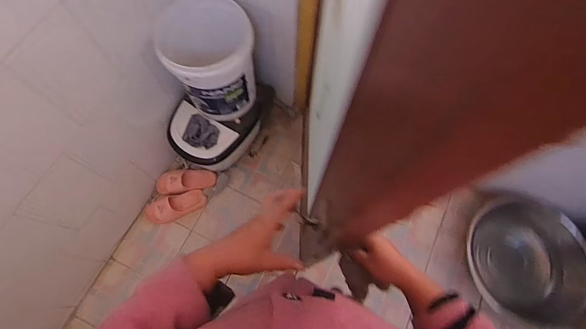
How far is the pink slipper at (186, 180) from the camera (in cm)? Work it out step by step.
Edge pixels: (155, 184), (217, 177)
Actual size across the line of sight ≈ 30.0 cm
Size in the image = √((217 − 155)² + (184 − 177)²) = 62 px
Focal length ≈ 320 px
Depth = focal length × actual size ÷ size in the image = 320 × 30.0 ÷ 62 = 154.8 cm
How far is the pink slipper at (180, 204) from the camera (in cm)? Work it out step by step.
Edge pixels: (144, 213), (207, 201)
Actual size across the line of sight ≈ 30.4 cm
Size in the image = √((207 − 144)² + (213 − 201)²) = 64 px
Depth = focal length × actual size ÷ size in the image = 320 × 30.4 ÷ 64 = 152.0 cm
